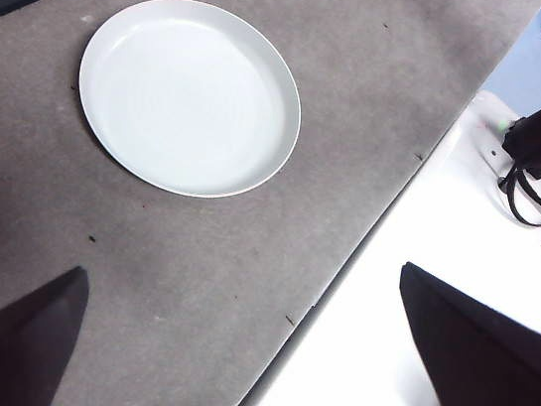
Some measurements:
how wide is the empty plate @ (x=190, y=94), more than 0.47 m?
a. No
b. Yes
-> a.
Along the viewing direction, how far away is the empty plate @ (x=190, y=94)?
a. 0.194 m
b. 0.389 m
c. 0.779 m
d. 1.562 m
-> b.
